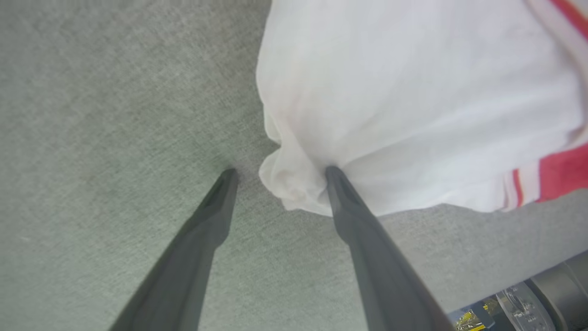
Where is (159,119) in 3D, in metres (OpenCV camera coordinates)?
(-0.054, -0.015, 0.090)

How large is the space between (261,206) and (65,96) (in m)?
0.09

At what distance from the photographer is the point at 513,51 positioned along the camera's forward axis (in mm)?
81

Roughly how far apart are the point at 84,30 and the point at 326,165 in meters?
0.11

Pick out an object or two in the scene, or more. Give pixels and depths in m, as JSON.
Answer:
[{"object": "garment", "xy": [404, 101], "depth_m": 0.089}]

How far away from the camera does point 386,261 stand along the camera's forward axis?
6.1 cm

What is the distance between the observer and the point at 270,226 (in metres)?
0.11

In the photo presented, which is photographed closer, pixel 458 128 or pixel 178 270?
pixel 178 270

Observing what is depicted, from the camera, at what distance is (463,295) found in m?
0.14

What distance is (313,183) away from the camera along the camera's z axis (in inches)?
3.91

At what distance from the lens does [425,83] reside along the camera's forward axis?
0.282ft

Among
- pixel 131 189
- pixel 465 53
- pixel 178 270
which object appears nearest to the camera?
pixel 178 270

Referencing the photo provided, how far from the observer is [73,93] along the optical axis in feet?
0.28

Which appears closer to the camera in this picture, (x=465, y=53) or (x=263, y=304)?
(x=465, y=53)

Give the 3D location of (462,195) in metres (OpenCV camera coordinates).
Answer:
(0.080, 0.018, 0.104)

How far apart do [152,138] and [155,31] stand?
1.61 inches

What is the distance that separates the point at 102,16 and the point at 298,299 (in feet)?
0.54

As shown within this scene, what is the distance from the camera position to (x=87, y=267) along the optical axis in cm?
12.2
